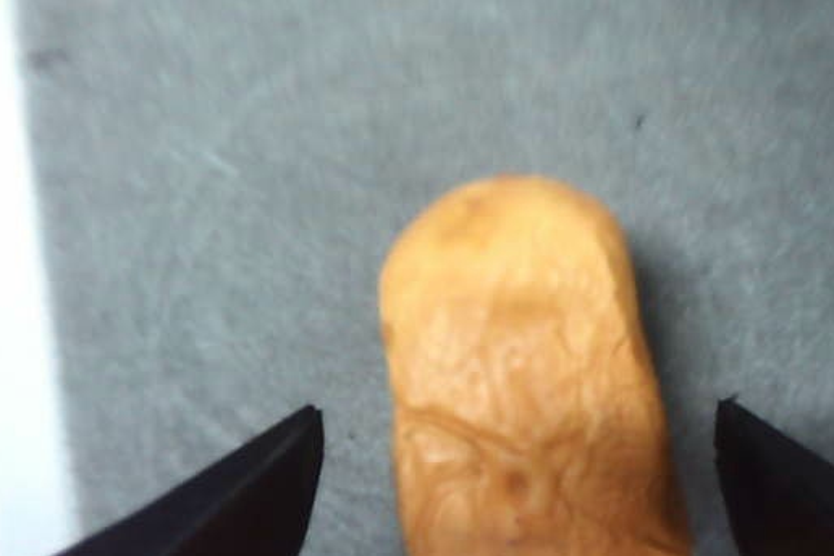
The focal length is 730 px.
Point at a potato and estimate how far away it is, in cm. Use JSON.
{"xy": [532, 417], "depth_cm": 10.6}
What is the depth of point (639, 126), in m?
0.179
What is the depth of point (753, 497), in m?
0.104
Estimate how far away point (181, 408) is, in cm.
16.1
